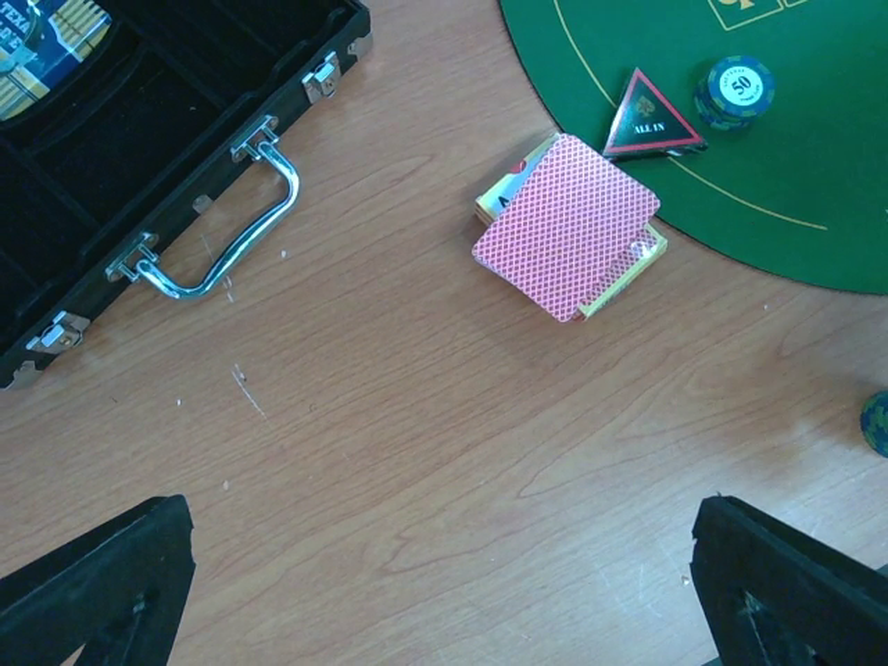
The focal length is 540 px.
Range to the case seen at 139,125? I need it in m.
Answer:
Roughly 0.322 m.
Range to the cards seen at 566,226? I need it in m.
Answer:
Roughly 0.291 m.
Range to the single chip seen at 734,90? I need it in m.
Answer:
Roughly 0.321 m.
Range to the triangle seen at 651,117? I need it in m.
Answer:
Roughly 0.325 m.
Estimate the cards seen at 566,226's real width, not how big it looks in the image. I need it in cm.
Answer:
Roughly 9.3 cm.
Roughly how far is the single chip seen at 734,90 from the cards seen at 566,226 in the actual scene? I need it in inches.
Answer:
Roughly 5.6 in.
